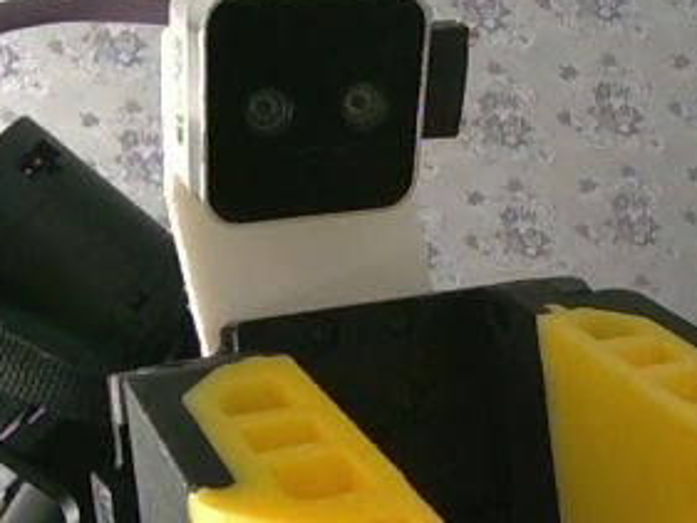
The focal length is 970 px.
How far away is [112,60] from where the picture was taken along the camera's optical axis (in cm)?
68.9

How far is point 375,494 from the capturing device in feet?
0.383

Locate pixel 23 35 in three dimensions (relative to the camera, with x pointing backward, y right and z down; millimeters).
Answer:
(-682, -223, -156)

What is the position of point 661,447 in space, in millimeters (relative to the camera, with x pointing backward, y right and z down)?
(-145, 48, 28)

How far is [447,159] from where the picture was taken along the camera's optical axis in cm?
71.8

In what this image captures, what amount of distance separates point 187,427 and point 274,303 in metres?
0.054

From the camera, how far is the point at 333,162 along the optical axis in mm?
183

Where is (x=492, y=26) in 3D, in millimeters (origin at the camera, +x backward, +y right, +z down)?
(-699, 105, -172)

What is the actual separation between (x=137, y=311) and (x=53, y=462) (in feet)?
0.201

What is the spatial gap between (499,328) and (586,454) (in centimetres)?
3.3

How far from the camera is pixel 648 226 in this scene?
2.424ft

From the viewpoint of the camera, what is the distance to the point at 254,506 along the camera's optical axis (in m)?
0.115

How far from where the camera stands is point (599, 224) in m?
0.736

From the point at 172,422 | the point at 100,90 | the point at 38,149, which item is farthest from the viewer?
the point at 100,90

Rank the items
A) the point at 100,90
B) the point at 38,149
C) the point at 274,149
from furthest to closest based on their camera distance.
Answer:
1. the point at 100,90
2. the point at 38,149
3. the point at 274,149

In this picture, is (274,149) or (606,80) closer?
(274,149)

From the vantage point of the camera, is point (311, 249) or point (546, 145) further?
point (546, 145)

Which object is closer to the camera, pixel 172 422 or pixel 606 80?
pixel 172 422

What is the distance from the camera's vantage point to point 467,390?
0.190 m

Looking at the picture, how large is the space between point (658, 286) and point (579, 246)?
7.4 centimetres

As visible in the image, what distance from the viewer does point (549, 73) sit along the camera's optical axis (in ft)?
2.322

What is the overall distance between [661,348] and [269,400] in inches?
2.66

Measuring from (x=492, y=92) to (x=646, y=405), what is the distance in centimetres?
58.4
